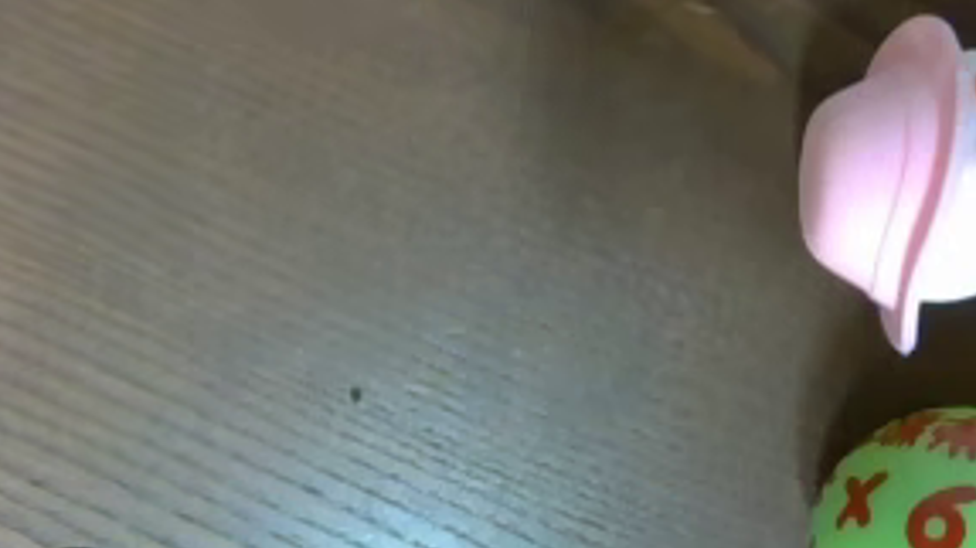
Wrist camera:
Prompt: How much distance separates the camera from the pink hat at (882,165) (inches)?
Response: 8.5 in

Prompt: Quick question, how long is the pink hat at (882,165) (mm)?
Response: 56 mm

